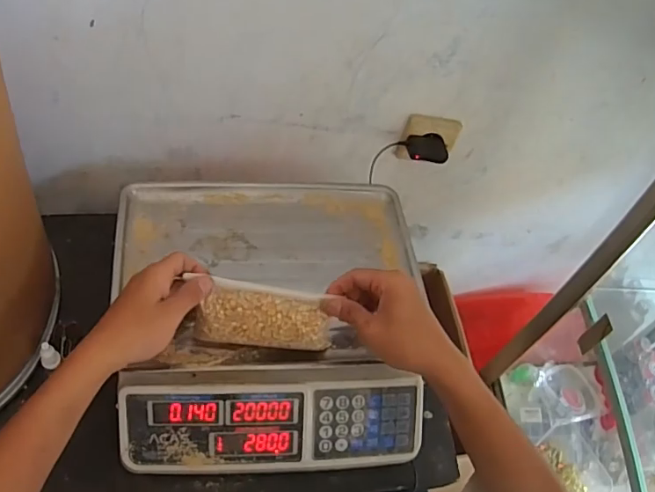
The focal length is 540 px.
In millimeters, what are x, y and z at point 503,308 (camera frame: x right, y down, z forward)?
(386, 128, 1136)

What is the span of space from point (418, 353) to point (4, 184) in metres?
0.398

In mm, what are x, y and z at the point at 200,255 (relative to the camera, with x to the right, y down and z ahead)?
(-140, 9, 587)

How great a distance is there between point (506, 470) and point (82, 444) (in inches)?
16.32

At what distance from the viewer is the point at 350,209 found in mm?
654

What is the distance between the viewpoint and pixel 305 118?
692mm

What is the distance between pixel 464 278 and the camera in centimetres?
109.2

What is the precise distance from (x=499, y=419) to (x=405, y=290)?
138 millimetres

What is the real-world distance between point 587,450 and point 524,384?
18.3cm

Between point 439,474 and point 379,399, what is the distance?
14.3 centimetres

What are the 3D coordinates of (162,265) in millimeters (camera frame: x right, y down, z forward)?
(-146, 16, 466)

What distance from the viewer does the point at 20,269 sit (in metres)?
0.467

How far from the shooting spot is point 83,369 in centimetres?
39.1

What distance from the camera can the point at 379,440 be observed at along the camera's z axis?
0.562 m

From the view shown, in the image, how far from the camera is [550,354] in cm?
100.9

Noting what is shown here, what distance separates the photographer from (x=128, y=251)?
1.843 ft

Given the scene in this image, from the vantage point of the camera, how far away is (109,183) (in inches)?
29.06

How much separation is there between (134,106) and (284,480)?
19.02 inches
